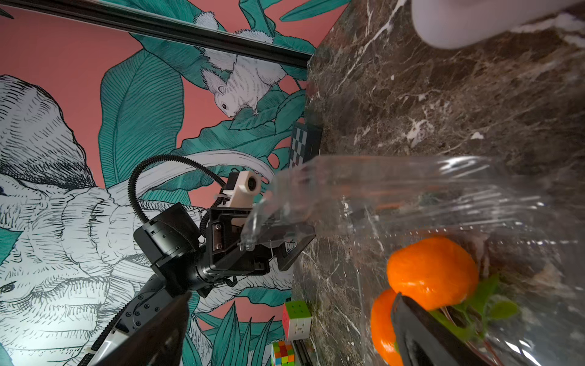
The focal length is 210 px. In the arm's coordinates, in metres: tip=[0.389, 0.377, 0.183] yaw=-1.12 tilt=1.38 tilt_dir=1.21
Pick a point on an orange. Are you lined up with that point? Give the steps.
Orange: pixel (433, 273)
Spot straight below the gripper: (529, 294)
Gap right in the picture ≈ -0.022 m
Gap up in the picture ≈ 0.012 m
Picture right, in the arm's axes = (cos(yaw), sin(yaw)) = (cos(-1.12), sin(-1.12)) = (0.436, -0.900)
Picture up, in the arm's axes = (-sin(yaw), cos(yaw)) = (0.900, 0.436)
Move = gap right * picture right + gap up * picture up = -0.022 * (0.436, -0.900) + 0.012 * (0.900, 0.436) = (0.001, 0.025) m
Target = tip + move = (0.389, 0.377) + (0.001, 0.025) = (0.390, 0.402) m
Length of the move = sqrt(0.001^2 + 0.025^2) = 0.025 m
Lined up (within 0.02 m)? 0.025 >= 0.02, so no
